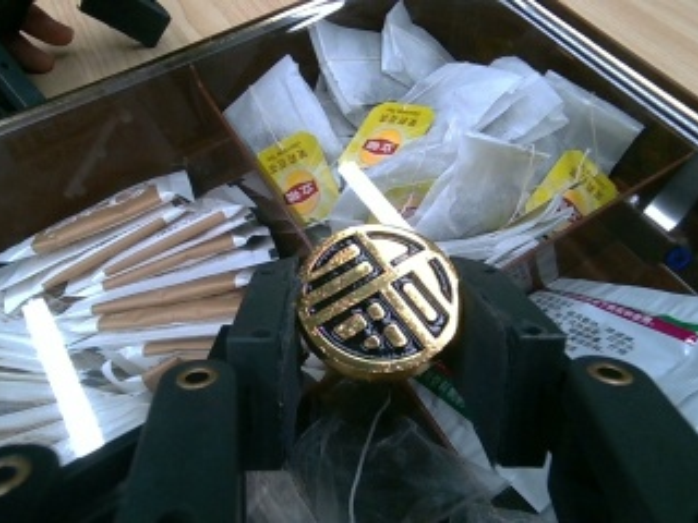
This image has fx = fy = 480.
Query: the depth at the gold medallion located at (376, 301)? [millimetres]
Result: Looks like 91 mm.
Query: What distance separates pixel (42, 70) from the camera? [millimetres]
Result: That's 246 mm.
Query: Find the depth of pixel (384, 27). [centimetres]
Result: Roughly 19.4 cm.
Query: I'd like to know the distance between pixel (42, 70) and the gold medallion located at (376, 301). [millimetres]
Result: About 255 mm.
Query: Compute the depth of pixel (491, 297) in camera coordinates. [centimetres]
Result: Around 8.4 cm.
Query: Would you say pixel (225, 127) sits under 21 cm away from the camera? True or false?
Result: True
